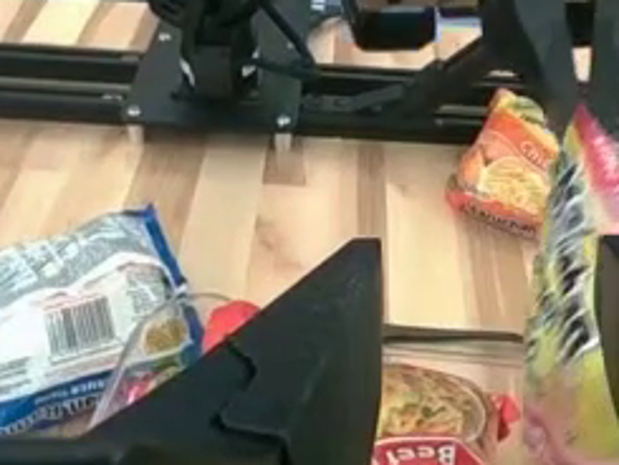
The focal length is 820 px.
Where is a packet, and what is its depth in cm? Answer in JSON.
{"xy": [26, 317], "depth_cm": 40.1}
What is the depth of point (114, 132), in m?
0.60
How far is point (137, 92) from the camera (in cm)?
60.3
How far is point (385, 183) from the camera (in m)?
0.59
